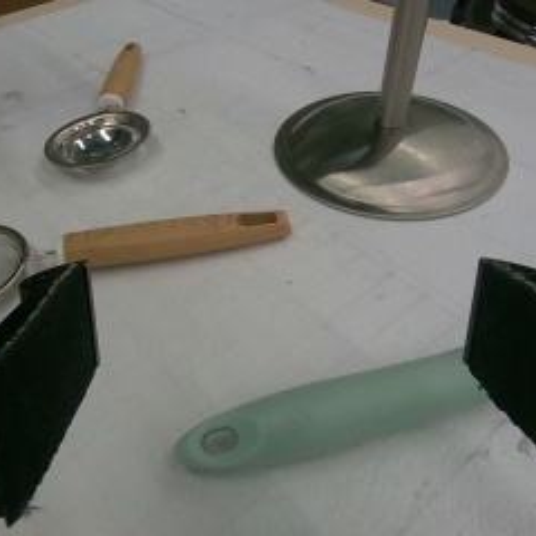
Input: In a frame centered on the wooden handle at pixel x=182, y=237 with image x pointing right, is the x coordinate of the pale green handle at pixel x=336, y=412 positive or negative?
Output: positive
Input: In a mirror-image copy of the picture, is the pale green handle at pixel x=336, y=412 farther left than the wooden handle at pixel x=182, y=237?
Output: yes
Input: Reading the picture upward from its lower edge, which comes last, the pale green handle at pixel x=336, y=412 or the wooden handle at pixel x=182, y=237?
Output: the wooden handle
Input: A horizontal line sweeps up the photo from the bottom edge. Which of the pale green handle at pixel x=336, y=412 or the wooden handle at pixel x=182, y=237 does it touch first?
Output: the pale green handle
